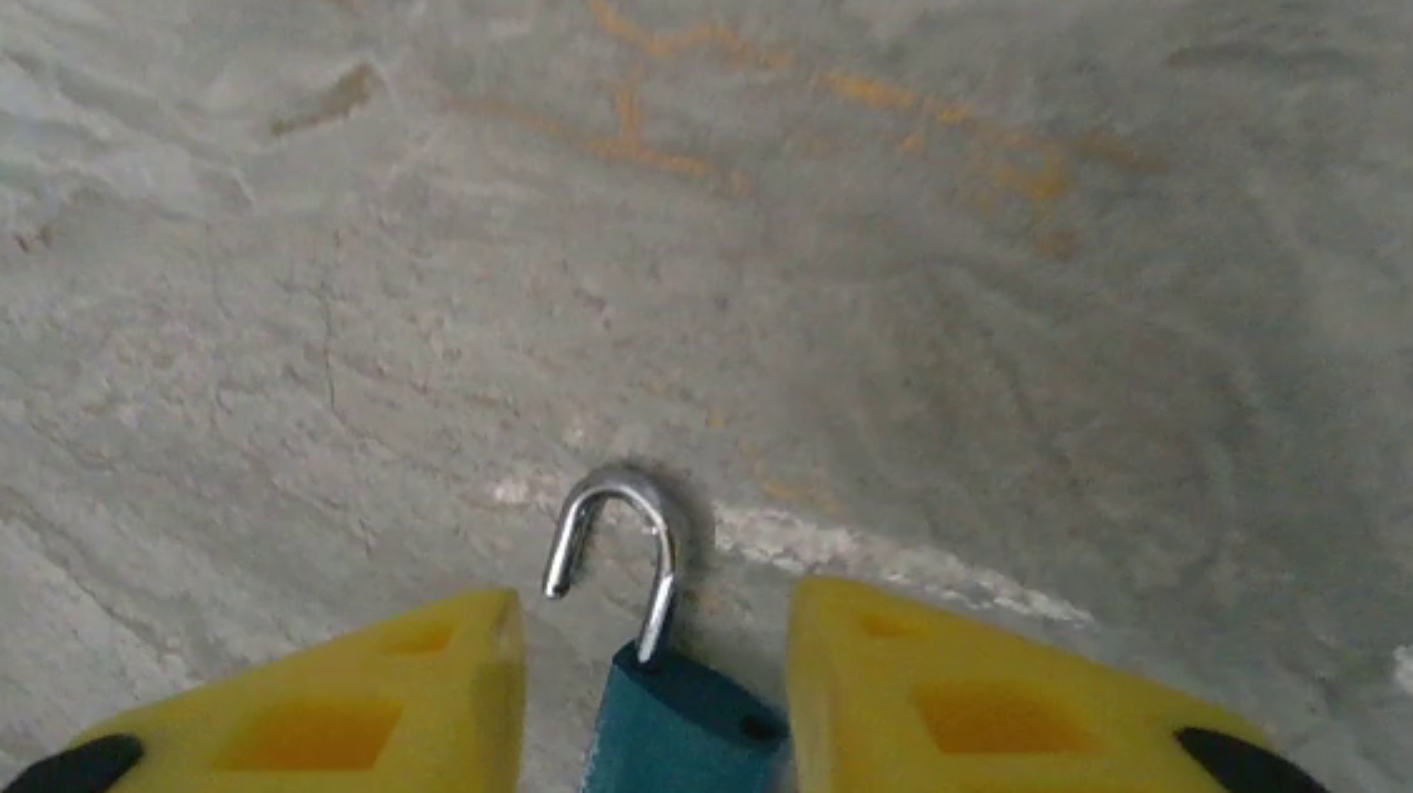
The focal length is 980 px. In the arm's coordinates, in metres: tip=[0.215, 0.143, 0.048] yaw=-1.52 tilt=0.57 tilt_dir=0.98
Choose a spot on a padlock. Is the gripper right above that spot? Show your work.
Padlock: at (681, 761)
Spot straight below the gripper: (787, 504)
Error right in the picture ≈ -0.011 m
Error up in the picture ≈ -0.033 m
Picture right, in the arm's axes = (cos(yaw), sin(yaw)) = (cos(-1.52), sin(-1.52)) = (0.051, -0.999)
Picture up, in the arm's axes = (-sin(yaw), cos(yaw)) = (0.999, 0.051)
Move = error right * picture right + error up * picture up = -0.011 * (0.051, -0.999) + (-0.033) * (0.999, 0.051) = (-0.034, 0.009) m
Goal = tip + move = (0.215, 0.143) + (-0.034, 0.009) = (0.181, 0.152) m
Distance to move = sqrt((-0.034)^2 + 0.009^2) = 0.035 m
Lined up (within 0.02 m)? 0.035 >= 0.02, so no
